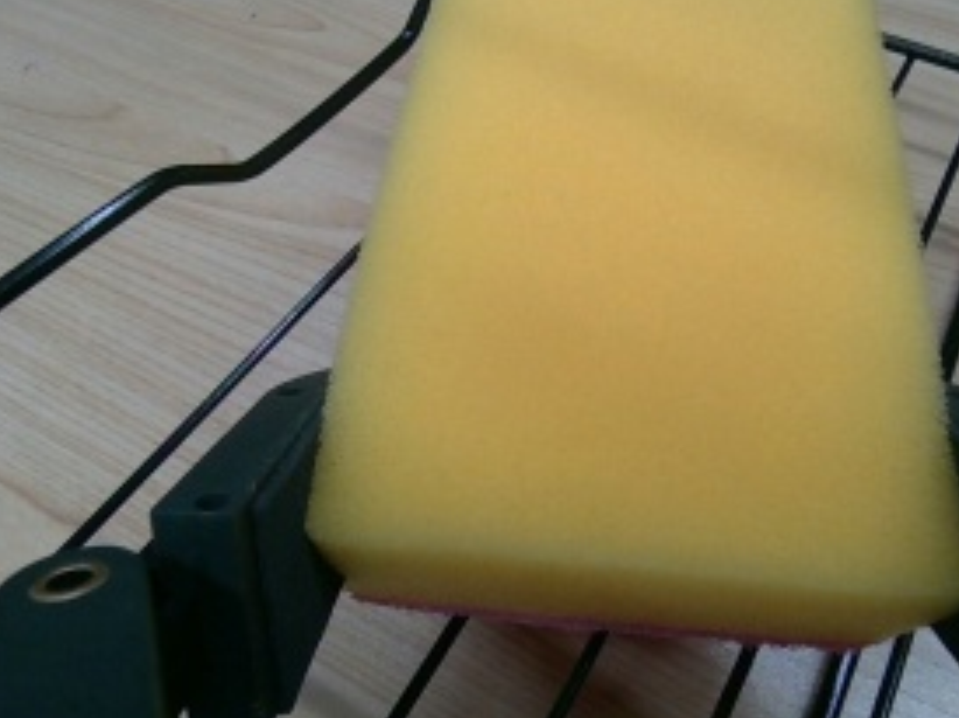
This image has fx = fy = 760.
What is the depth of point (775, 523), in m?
0.074
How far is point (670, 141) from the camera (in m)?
0.093
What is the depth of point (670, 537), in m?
0.073
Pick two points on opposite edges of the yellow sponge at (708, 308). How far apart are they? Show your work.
Physical size ≈ 6.4 cm
Endpoints: (351, 308), (925, 308)
Size in pixels = 925 − 351 = 574 px
